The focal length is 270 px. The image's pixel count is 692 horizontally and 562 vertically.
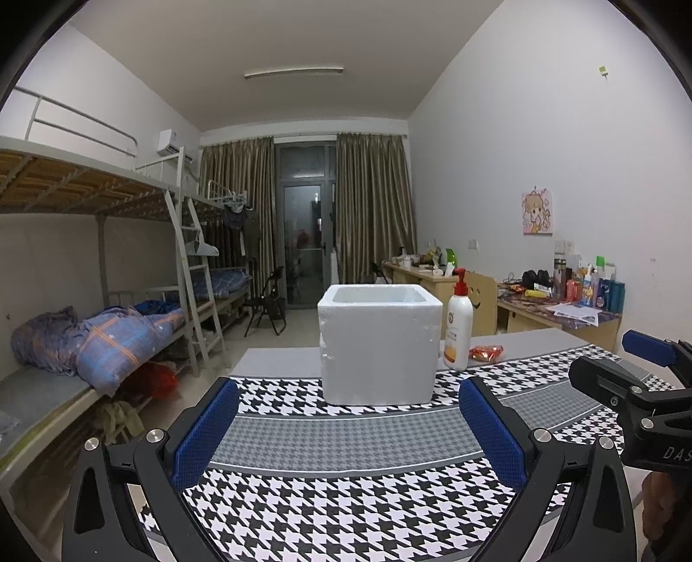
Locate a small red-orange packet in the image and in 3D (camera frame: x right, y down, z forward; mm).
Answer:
(487,351), at (297, 108, 507)

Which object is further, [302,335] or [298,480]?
[302,335]

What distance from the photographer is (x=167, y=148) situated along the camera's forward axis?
91.13 inches

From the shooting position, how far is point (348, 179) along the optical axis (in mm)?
3680

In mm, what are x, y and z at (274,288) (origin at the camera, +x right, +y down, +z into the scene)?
(-992, -163, 3522)

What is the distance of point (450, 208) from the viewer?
8.744 feet

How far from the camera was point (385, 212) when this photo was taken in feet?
12.549

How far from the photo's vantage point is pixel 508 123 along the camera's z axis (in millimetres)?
1431

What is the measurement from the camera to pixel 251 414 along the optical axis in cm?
35.8

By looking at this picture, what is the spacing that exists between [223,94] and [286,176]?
1700 mm

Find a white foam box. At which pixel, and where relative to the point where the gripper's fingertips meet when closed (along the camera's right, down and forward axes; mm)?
[379,346], offset (44, 28, 232)

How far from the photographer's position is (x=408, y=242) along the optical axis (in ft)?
12.756

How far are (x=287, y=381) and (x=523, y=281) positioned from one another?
1482mm

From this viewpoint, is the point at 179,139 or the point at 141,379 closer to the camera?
the point at 141,379

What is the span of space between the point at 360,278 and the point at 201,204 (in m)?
2.446

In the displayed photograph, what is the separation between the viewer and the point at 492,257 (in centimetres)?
199.2

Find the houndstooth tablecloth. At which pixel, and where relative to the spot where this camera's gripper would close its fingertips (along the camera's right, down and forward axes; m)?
(346, 497), offset (-0.001, 0.163, 0.084)

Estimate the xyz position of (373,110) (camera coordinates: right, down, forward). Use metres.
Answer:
(0.392, -2.935, 3.335)

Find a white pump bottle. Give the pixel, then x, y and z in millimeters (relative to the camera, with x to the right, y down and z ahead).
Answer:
[459,322], at (208, 39, 464)

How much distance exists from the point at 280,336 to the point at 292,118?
333.2 centimetres
